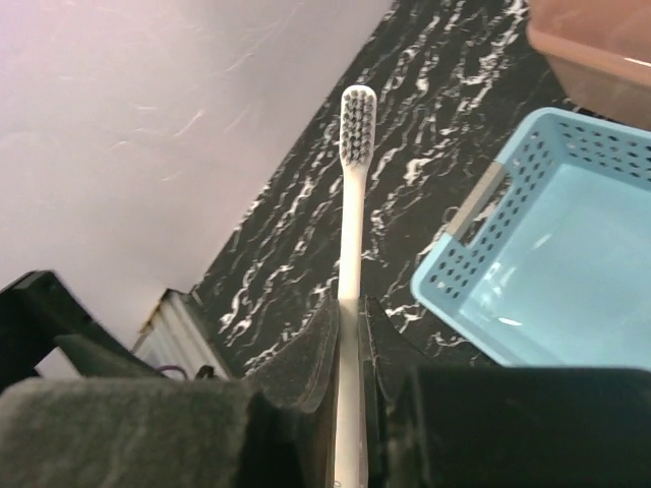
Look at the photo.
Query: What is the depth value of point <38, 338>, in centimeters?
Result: Maybe 29.5 cm.
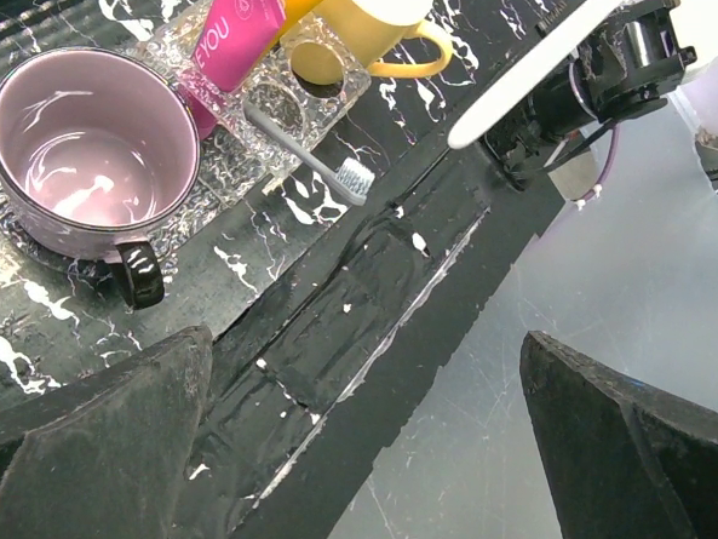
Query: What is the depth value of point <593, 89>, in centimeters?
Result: Maybe 45.9 cm.
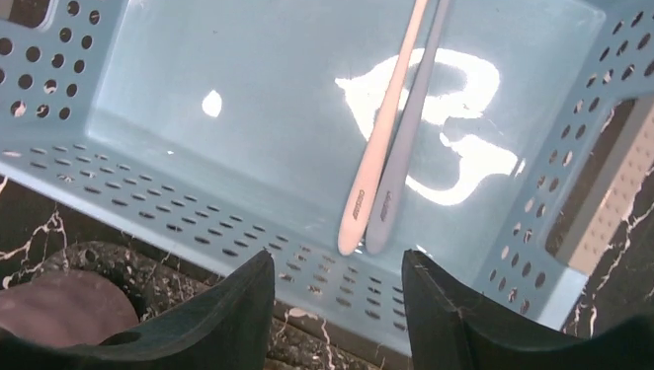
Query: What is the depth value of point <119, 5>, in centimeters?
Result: Maybe 26.5 cm.
